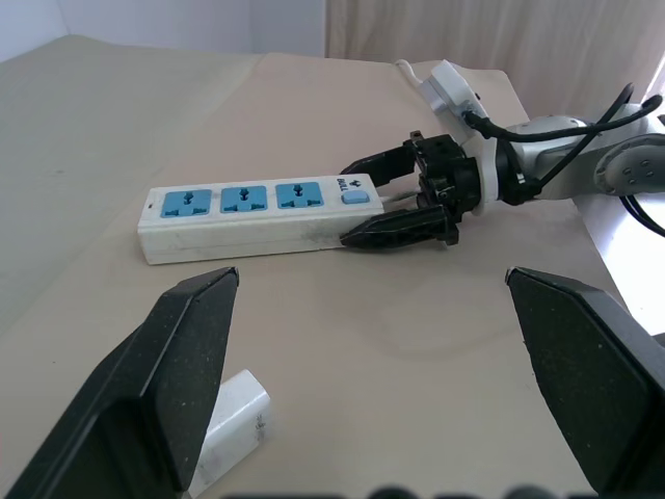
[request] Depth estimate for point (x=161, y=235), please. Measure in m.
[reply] About 0.287 meters
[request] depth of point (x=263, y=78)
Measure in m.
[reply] About 0.633 meters
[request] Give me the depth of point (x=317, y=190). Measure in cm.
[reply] About 32.1 centimeters
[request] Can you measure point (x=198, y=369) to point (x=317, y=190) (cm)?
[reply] About 25.6 centimeters
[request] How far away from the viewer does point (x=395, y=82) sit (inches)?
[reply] About 24.6 inches
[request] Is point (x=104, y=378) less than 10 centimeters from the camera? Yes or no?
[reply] Yes
